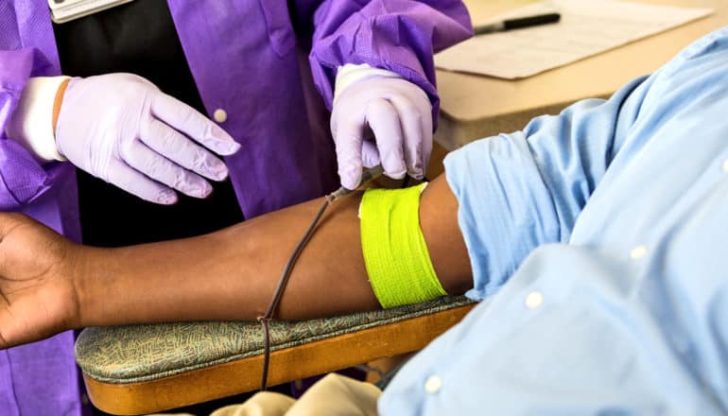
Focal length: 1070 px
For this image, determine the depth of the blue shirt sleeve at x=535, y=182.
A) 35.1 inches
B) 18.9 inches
A

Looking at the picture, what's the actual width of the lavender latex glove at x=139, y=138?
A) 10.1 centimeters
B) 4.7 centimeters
A

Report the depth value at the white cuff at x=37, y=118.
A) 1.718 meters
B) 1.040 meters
B

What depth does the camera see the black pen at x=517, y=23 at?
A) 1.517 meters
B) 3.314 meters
A

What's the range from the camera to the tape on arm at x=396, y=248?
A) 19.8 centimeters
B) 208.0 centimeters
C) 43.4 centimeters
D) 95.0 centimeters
D

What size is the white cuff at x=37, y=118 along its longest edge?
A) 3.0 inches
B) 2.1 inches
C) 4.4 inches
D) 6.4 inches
A

